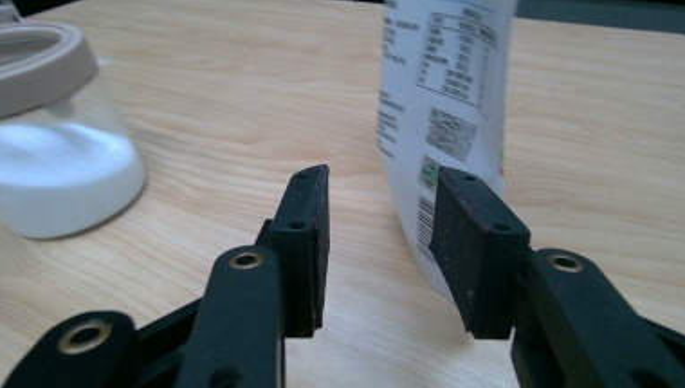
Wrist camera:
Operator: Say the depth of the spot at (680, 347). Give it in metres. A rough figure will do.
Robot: Its depth is about 0.06 m.
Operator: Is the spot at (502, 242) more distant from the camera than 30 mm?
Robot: Yes
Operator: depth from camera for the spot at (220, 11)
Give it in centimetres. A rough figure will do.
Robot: About 52 cm.
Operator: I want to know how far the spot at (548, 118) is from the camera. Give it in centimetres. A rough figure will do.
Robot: Approximately 29 cm.
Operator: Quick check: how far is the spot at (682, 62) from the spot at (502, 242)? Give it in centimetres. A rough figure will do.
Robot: My estimate is 43 cm.
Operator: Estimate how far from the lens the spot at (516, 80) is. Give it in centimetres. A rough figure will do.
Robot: 34 cm or so.
